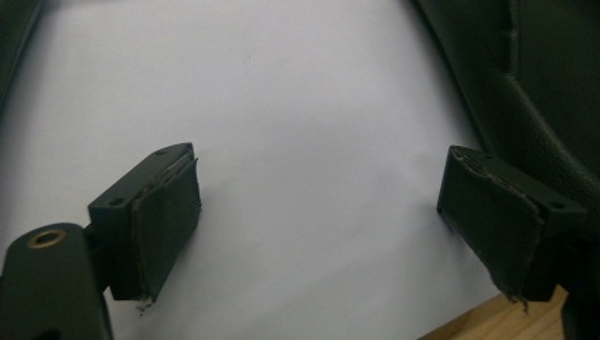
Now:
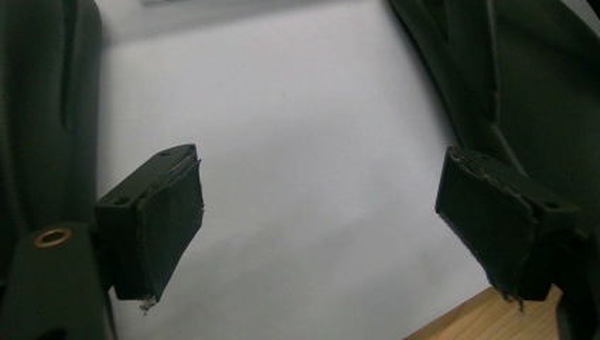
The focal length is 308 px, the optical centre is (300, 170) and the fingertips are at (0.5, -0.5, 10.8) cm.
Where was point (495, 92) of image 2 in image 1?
[511, 32]
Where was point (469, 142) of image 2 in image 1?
[477, 103]
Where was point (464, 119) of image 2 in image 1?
[471, 74]
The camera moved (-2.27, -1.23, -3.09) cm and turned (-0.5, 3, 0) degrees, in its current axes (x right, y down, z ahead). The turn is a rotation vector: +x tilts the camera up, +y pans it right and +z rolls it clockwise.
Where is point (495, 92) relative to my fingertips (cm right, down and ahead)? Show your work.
In image 1: (511, 32)
Lens distortion: small
Without the rotation = (511, 32) rotated by (0.5, -3, 0) degrees = (489, 33)
Disparity in y = 33 - 92 = -59 px
Pixels from centre = 33 - 170 = -137 px
Depth = (focal length * move down - pixels from centre * move ahead) / disparity = (308 * (-1.23) - (-137) * (-3.09)) / (-59) = (-378.84 - 423.33) / (-59) = -802.17 / (-59) = 13.6 cm
Right of the camera = (x - centre x) * depth / focal length = (495 - 300) * 13.6 / 308 = 8.6 cm
Down from the camera = (y - centre y) * depth / focal length = (92 - 170) * 13.6 / 308 = -3.4 cm
From the fingertips = (right, down, depth) - fingertips = (8.6, -3.4, 13.6) - (0.5, -0.5, 10.8) = (8.1, -2.9, 2.8) cm
If I closed now, would that point be between the fingertips? no
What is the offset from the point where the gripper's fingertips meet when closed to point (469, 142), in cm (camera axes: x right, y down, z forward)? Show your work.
In image 1: (477, 103)
Lens distortion: small
Without the rotation = (477, 103) rotated by (0.5, -3, 0) degrees = (456, 102)
Disparity in y = 102 - 142 = -40 px
Pixels from centre = 102 - 170 = -68 px
Depth = (focal length * move down - pixels from centre * move ahead) / disparity = (308 * (-1.23) - (-68) * (-3.09)) / (-40) = (-378.84 - 210.12) / (-40) = -588.96 / (-40) = 14.7 cm
Right of the camera = (x - centre x) * depth / focal length = (469 - 300) * 14.7 / 308 = 8.1 cm
Down from the camera = (y - centre y) * depth / focal length = (142 - 170) * 14.7 / 308 = -1.3 cm
From the fingertips = (right, down, depth) - fingertips = (8.1, -1.3, 14.7) - (0.5, -0.5, 10.8) = (7.6, -0.8, 3.9) cm
If I closed now, would that point be between the fingertips? no
